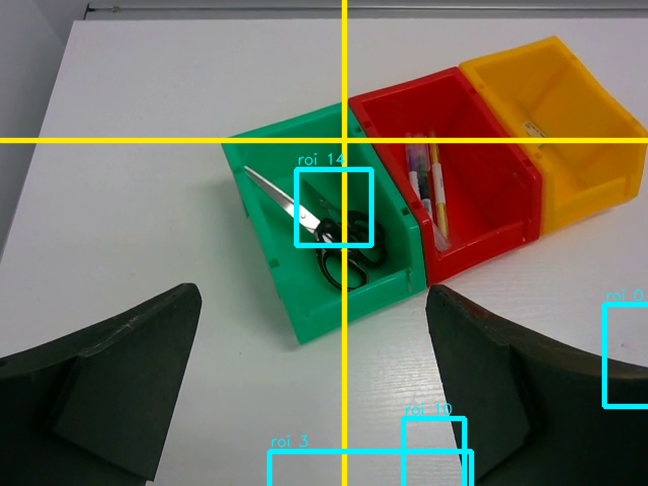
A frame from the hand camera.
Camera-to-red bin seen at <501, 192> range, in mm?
The distance between the camera and the red bin seen at <501, 192> comes out to 359 mm.
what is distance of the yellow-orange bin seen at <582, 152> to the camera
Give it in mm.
Relative to the camera, the yellow-orange bin seen at <582, 152> sits at a depth of 394 mm.
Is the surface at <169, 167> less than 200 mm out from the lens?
no
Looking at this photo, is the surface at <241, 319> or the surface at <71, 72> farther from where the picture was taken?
Between the surface at <241, 319> and the surface at <71, 72>, the one lying at greater depth is the surface at <71, 72>.
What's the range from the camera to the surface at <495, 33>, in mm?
From the lens, the surface at <495, 33> is about 496 mm away.
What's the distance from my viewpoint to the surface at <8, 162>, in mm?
Looking through the camera, the surface at <8, 162> is about 459 mm away.
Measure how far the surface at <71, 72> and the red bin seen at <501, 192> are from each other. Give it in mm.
A string stretched from the surface at <71, 72> to the red bin seen at <501, 192> would measure 490 mm.
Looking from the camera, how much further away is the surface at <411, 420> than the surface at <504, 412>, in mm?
In this image, the surface at <411, 420> is behind the surface at <504, 412> by roughly 232 mm.
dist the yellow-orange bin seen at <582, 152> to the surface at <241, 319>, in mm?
The distance separating the yellow-orange bin seen at <582, 152> and the surface at <241, 319> is roughly 371 mm.
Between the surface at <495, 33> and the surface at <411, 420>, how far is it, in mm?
The surface at <495, 33> lies at a distance from the surface at <411, 420> of about 471 mm.
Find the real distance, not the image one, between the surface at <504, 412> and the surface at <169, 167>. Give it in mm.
The 3D distance between the surface at <504, 412> and the surface at <169, 167> comes to 395 mm.
